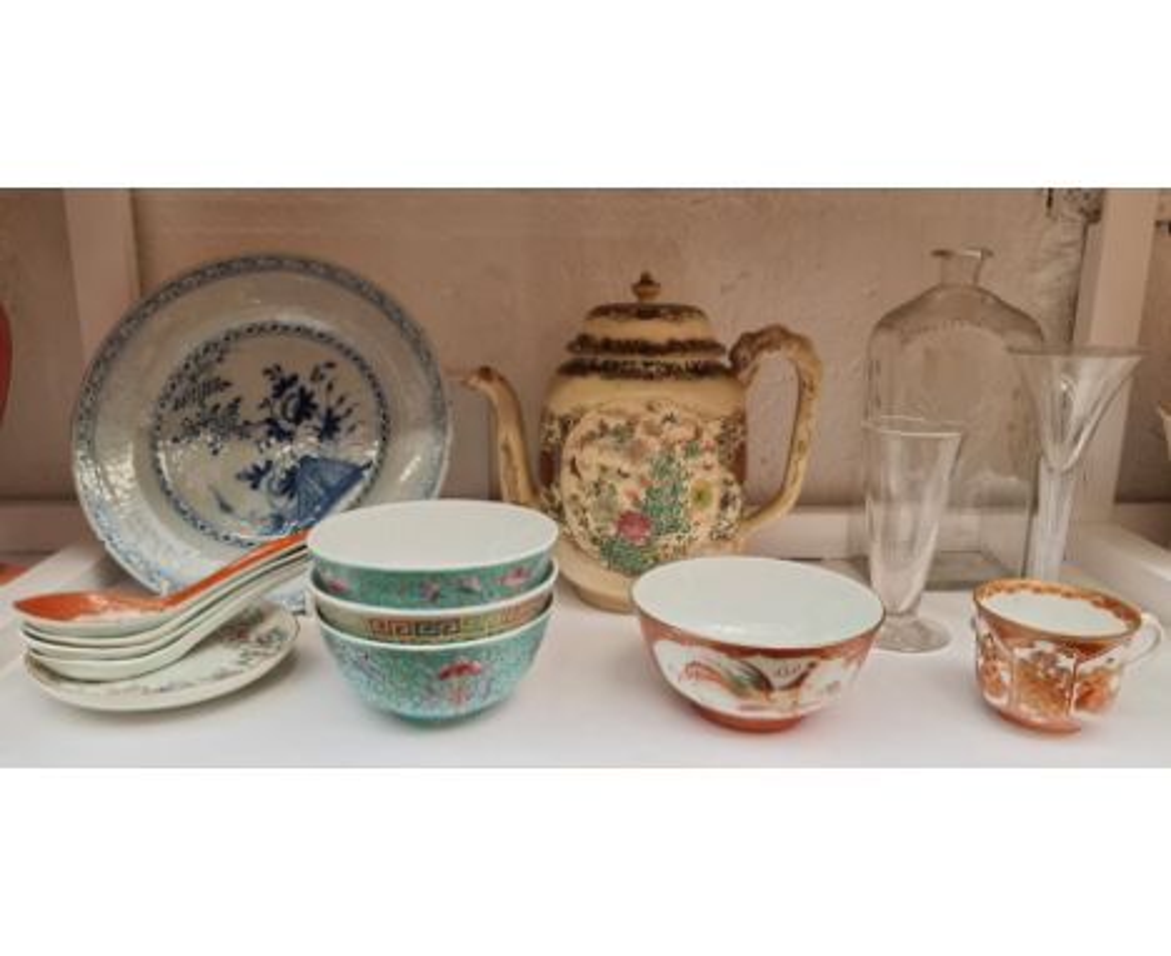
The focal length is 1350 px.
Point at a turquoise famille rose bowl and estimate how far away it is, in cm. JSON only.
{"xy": [431, 554], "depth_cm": 70.3}
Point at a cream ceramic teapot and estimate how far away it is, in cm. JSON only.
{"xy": [646, 441], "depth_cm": 71.0}
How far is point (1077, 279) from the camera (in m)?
0.839
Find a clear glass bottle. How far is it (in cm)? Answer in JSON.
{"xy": [974, 396], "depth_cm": 80.5}
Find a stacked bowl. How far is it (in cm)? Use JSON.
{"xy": [434, 601], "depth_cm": 61.3}
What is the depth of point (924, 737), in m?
0.629
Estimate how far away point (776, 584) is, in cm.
72.0
